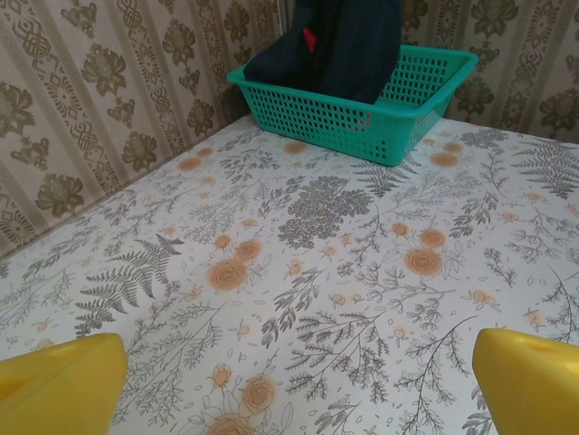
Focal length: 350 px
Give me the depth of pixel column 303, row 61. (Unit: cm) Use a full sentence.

Along the camera's viewing axis, pixel column 303, row 61 is 48.1 cm out.

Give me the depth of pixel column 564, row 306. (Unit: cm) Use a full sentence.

Along the camera's viewing axis, pixel column 564, row 306 is 33.0 cm out.

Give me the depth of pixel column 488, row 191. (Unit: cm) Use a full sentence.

Along the camera's viewing axis, pixel column 488, row 191 is 46.8 cm out.

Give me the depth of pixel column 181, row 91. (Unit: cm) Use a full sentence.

Along the camera's viewing axis, pixel column 181, row 91 is 62.8 cm out.

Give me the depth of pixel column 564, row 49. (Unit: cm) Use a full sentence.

Along the camera's viewing axis, pixel column 564, row 49 is 52.2 cm out.

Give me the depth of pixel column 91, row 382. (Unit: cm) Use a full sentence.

Along the camera's viewing axis, pixel column 91, row 382 is 8.1 cm out.

